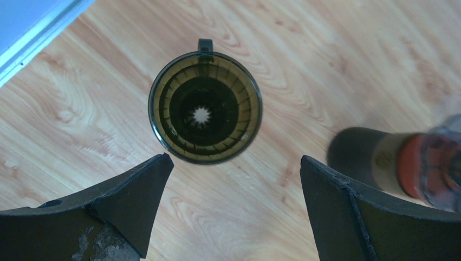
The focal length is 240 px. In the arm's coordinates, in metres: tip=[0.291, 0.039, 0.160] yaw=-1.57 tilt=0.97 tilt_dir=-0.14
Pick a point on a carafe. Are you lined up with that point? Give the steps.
Carafe: pixel (403, 166)
Spot straight below the gripper: (216, 156)
Error right in the picture ≈ 0.177 m
Error up in the picture ≈ -0.008 m
Picture right, in the arm's axes = (cos(yaw), sin(yaw)) = (cos(-1.57), sin(-1.57)) = (0.001, -1.000)
Picture up, in the arm's axes = (-sin(yaw), cos(yaw)) = (1.000, 0.001)
Move = error right * picture right + error up * picture up = 0.177 * (0.001, -1.000) + (-0.008) * (1.000, 0.001) = (-0.008, -0.177) m
Target = tip + move = (0.291, 0.039) + (-0.008, -0.177) = (0.283, -0.138) m
Length of the move = sqrt((-0.008)^2 + (-0.177)^2) = 0.177 m
Lined up (within 0.02 m)? 0.177 >= 0.02, so no
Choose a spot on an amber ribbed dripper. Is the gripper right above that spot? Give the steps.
Amber ribbed dripper: pixel (205, 114)
Spot straight below the gripper: (216, 156)
Error right in the picture ≈ -0.004 m
Error up in the picture ≈ 0.049 m
Picture right, in the arm's axes = (cos(yaw), sin(yaw)) = (cos(-1.57), sin(-1.57)) = (0.001, -1.000)
Picture up, in the arm's axes = (-sin(yaw), cos(yaw)) = (1.000, 0.001)
Move = error right * picture right + error up * picture up = -0.004 * (0.001, -1.000) + 0.049 * (1.000, 0.001) = (0.049, 0.004) m
Target = tip + move = (0.291, 0.039) + (0.049, 0.004) = (0.340, 0.043) m
Length of the move = sqrt(0.049^2 + 0.004^2) = 0.049 m
Lined up (within 0.02 m)? 0.049 >= 0.02, so no
